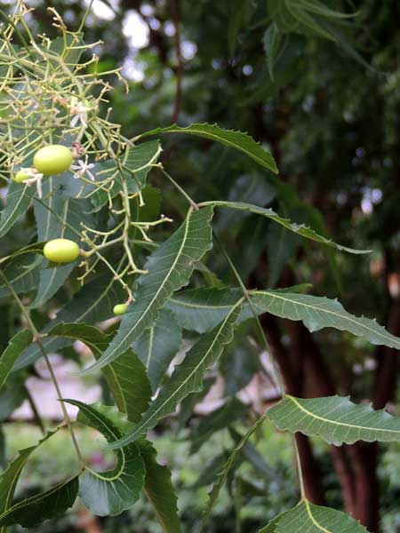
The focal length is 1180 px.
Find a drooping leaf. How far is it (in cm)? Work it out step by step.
Pixel: (162, 281)
Endpoints: (87, 373), (210, 208)
Size in the image = √((210 − 87)² + (373 − 208)²) = 206 px
Real size ≈ 7.5 cm
Distance from the camera = focal length × real size ÷ size in the image = 1180 × 7.5 ÷ 206 = 43.0 cm
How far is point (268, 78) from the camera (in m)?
0.68
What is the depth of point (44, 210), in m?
0.52
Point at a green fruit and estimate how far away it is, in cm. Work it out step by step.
Pixel: (52, 160)
Endpoints: (34, 164), (71, 155)
Size in the image = √((71 − 34)² + (164 − 155)²) = 38 px
Real size ≈ 1.3 cm
Distance from the camera = focal length × real size ÷ size in the image = 1180 × 1.3 ÷ 38 = 40.4 cm
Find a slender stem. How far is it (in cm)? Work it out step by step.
Pixel: (256, 320)
Endpoints: (160, 168), (304, 496)
Size in the image = √((304 − 160)² + (496 − 168)²) = 358 px
Real size ≈ 14.2 cm
Distance from the camera = focal length × real size ÷ size in the image = 1180 × 14.2 ÷ 358 = 46.8 cm
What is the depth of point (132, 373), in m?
0.47
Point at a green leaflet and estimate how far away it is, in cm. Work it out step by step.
Pixel: (284, 223)
Endpoints: (204, 202), (369, 251)
Size in the image = √((369 − 204)² + (251 − 202)²) = 172 px
Real size ≈ 6.5 cm
Distance from the camera = focal length × real size ÷ size in the image = 1180 × 6.5 ÷ 172 = 44.6 cm
